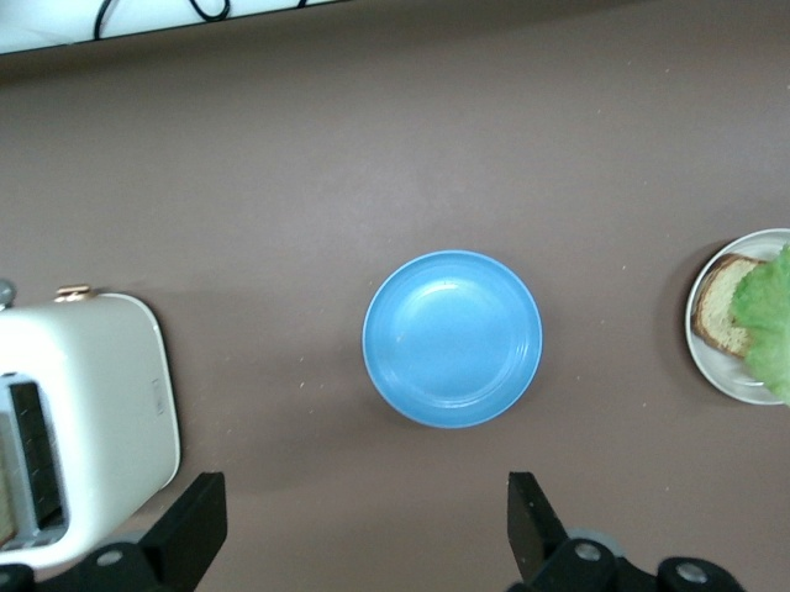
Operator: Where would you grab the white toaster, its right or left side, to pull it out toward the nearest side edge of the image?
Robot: Left.
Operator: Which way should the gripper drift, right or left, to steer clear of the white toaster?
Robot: Right.
